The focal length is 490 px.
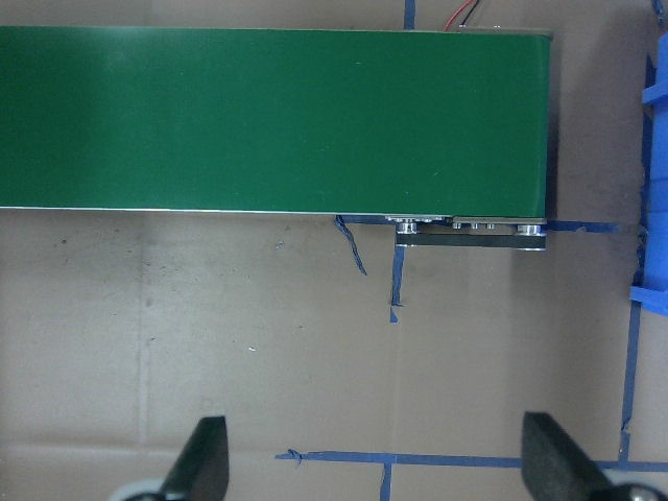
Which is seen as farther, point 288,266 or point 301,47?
point 288,266

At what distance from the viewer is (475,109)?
15.84 inches

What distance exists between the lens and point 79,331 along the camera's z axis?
48.3 cm

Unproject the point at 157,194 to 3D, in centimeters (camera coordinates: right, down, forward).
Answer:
(-15.0, -4.7, 40.6)

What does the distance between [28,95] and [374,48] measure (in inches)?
11.44

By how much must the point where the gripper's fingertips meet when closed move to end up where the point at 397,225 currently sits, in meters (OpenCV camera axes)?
(0.042, -0.079, 0.271)

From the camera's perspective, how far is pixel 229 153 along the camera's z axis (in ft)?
1.327

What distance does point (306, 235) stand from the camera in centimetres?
47.8

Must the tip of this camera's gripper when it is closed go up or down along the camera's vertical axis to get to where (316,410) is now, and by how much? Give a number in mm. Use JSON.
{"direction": "down", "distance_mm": 103}

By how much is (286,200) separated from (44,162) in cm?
20.6

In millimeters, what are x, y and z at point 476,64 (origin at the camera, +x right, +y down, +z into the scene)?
(116, -154, 400)

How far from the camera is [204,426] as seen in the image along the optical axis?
14.0cm

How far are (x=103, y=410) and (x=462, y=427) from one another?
361 mm

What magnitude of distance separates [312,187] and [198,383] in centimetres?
23.4

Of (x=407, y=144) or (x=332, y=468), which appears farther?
(x=332, y=468)

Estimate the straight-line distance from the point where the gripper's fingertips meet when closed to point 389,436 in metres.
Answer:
0.355

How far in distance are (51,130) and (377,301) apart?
32.6 centimetres

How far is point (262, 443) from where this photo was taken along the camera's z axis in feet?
1.603

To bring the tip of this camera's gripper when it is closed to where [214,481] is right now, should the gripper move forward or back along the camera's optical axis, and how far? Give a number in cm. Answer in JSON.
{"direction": "back", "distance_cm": 2.9}

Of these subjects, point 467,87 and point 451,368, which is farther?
point 451,368

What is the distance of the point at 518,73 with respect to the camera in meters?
0.401

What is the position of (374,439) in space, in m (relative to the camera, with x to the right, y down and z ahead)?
(0.038, 0.190, 0.488)

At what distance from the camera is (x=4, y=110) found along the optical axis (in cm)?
40.4

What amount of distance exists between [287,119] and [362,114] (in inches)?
2.46

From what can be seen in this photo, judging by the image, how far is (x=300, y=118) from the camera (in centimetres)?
40.4
